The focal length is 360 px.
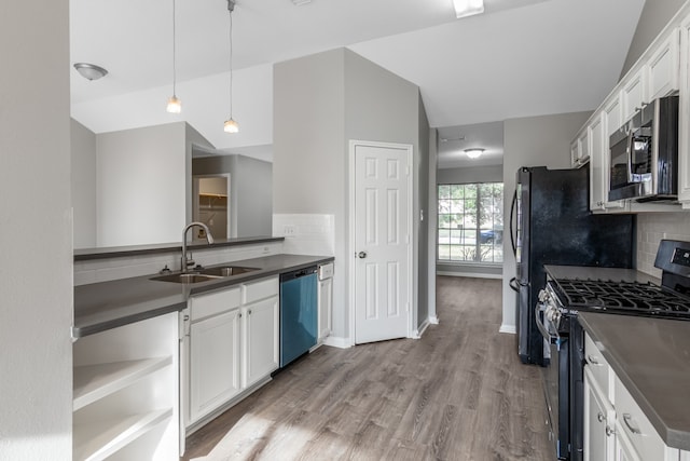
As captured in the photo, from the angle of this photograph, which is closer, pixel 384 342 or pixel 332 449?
pixel 332 449

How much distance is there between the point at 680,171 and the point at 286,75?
3.43 meters

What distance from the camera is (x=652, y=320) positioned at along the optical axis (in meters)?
1.43

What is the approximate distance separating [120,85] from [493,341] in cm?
551

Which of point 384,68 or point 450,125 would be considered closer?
point 384,68

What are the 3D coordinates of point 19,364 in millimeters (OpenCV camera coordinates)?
(-1035, 426, 1135)

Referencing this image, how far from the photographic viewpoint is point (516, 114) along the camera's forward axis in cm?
401

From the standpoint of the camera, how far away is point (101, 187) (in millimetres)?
5863

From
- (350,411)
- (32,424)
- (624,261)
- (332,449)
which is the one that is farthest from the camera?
(624,261)

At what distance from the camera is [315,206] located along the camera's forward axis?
3.71 meters

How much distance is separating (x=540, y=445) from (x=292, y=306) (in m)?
1.89

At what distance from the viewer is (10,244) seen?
1105 millimetres

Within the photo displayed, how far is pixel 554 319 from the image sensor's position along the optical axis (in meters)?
1.71

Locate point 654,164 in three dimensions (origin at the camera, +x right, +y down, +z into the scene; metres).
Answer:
(1.24, -0.26, 1.42)

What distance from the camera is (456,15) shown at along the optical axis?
9.87 ft

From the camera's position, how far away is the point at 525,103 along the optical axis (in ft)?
12.6

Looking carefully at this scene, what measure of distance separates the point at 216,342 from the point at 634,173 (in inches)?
91.5

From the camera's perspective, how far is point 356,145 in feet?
11.8

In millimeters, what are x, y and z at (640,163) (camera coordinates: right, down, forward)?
(1261, -285, 1518)

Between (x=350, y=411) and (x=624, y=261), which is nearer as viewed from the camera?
(x=350, y=411)

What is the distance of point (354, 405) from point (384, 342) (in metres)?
1.32

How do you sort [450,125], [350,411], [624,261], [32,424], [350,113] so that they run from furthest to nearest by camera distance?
[450,125], [350,113], [624,261], [350,411], [32,424]

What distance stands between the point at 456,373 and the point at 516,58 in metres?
2.95
